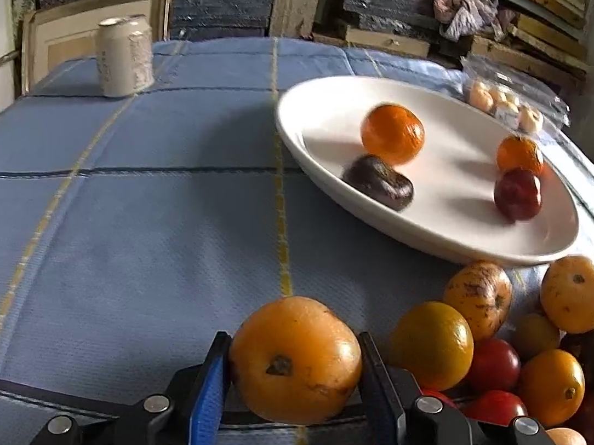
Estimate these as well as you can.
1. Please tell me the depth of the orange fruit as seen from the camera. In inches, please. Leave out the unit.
3.8
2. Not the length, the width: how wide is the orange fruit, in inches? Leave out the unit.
1.7
